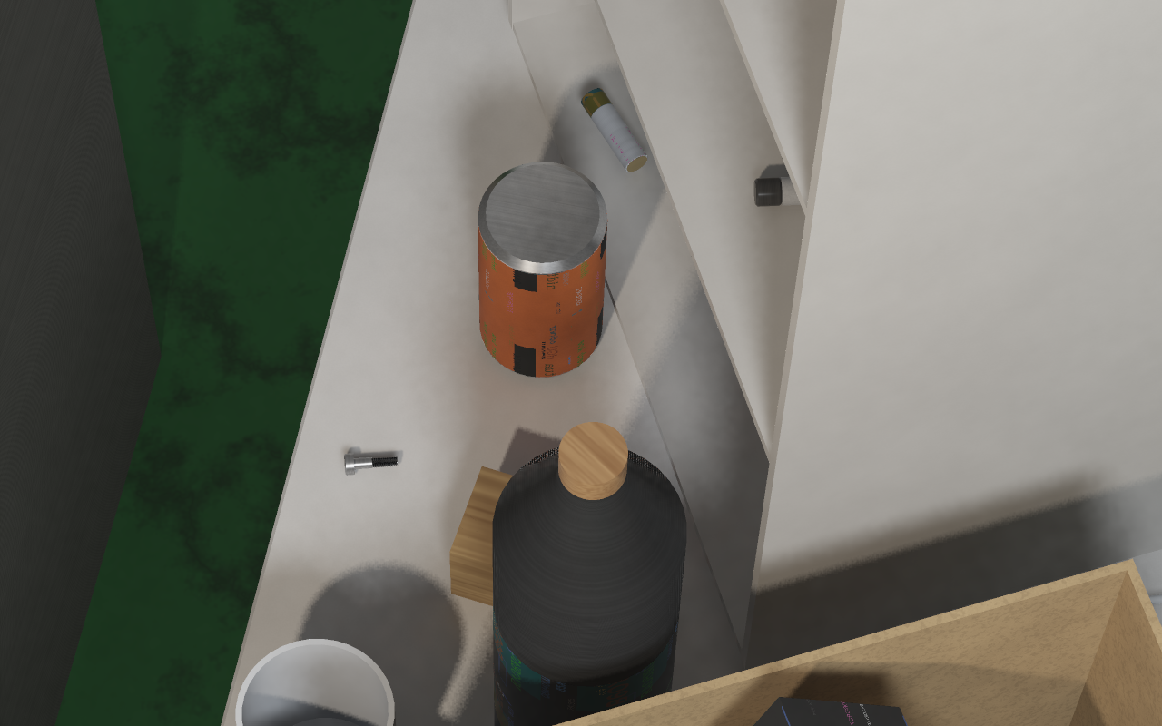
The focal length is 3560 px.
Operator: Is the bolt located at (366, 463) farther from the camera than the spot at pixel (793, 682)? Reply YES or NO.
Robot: YES.
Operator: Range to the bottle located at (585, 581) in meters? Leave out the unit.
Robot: 1.57
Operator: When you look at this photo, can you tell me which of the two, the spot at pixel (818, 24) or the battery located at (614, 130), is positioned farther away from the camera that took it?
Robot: battery located at (614, 130)
